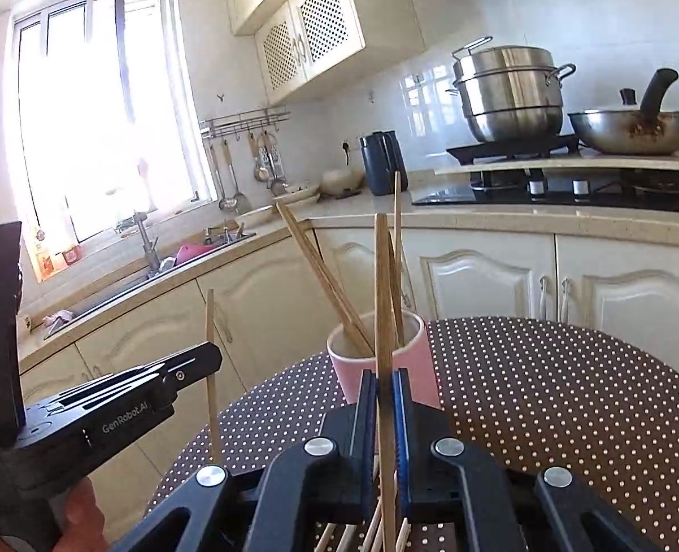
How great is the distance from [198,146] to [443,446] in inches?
66.99

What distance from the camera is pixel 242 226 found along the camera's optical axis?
1.173m

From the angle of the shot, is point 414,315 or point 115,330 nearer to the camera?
point 414,315

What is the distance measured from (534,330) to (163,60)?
1.908 m

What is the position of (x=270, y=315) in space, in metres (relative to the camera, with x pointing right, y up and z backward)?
(-0.231, -0.128, -1.140)

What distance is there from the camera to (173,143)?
1473mm

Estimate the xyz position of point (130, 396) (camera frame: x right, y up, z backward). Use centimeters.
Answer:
(-8.3, -4.5, -11.3)

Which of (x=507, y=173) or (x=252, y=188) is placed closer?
(x=507, y=173)

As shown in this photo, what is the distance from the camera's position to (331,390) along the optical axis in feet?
1.324

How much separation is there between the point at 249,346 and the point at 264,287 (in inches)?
7.77

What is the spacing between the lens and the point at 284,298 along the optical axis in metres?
1.162

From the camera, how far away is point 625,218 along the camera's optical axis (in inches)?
16.41

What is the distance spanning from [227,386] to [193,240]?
2.287 ft

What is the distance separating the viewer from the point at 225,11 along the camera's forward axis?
4.500 feet

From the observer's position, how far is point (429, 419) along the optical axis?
0.296 ft

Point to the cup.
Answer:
[414,364]

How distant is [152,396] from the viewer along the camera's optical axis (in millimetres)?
126

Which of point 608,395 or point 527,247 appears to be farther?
point 527,247
